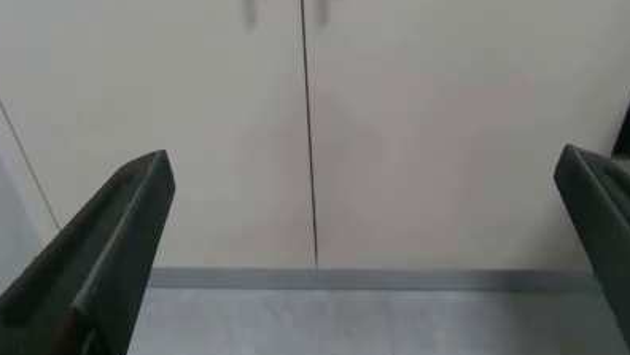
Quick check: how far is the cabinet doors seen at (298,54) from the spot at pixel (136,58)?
About 19.9 centimetres.
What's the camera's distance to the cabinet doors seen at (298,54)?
Roughly 62.8 centimetres.
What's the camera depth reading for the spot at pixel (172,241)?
I'd estimate 83.3 centimetres.
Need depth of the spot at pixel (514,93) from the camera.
Looks like 64.2 centimetres.
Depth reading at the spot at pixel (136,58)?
Maybe 64.0 centimetres.
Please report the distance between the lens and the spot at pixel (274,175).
It's 74.7 centimetres away.
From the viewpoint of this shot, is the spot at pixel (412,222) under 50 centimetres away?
nope
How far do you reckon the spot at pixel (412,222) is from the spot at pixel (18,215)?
Around 59.9 centimetres.
